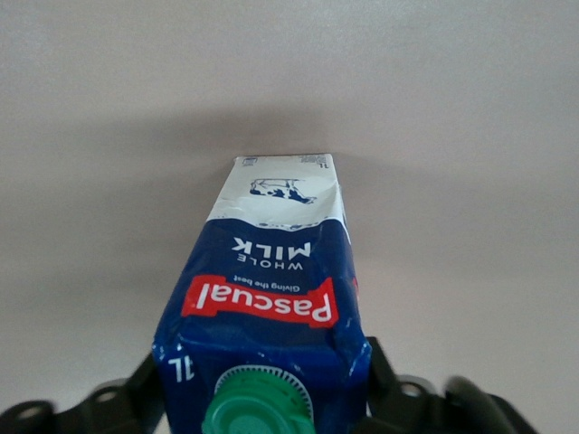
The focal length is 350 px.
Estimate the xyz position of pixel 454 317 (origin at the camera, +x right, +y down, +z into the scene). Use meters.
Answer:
(0.158, 0.096, 0.336)

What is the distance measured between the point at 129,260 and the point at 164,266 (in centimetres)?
3.1

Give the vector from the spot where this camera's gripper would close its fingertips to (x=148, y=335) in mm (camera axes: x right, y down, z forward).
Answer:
(-133, 59, 187)

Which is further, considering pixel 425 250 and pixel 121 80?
pixel 425 250

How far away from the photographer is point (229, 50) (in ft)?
0.802

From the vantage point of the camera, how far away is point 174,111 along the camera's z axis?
0.262 meters

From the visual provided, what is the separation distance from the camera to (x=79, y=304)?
336mm

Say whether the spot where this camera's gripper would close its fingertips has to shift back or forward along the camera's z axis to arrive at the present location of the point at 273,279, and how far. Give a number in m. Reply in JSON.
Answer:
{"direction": "back", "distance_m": 0.024}

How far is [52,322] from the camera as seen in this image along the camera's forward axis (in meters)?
0.345

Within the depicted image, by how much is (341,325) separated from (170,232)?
22.3 cm

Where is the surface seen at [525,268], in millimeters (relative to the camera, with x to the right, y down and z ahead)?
(211, 46, 313)

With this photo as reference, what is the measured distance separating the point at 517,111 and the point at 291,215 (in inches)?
7.83

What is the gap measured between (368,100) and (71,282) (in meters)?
0.309

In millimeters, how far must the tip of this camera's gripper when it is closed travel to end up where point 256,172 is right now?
120

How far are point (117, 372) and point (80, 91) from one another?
0.933ft

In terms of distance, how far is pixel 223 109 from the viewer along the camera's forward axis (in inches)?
10.28

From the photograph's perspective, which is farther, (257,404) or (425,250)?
(425,250)

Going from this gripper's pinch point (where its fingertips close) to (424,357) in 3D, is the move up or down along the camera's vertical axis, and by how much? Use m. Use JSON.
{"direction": "down", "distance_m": 0.083}

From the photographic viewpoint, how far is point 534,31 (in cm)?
23.7

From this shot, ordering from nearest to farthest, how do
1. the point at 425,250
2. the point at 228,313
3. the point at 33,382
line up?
1. the point at 228,313
2. the point at 425,250
3. the point at 33,382

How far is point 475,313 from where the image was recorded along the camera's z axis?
334 mm

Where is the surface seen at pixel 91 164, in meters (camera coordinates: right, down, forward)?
(-0.160, -0.044, 0.279)

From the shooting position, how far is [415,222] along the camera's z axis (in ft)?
0.972

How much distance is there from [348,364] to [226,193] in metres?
0.132

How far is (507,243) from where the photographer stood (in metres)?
0.303

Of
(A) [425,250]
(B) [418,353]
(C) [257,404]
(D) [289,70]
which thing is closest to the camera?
(C) [257,404]

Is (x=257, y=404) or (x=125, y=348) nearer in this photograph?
(x=257, y=404)
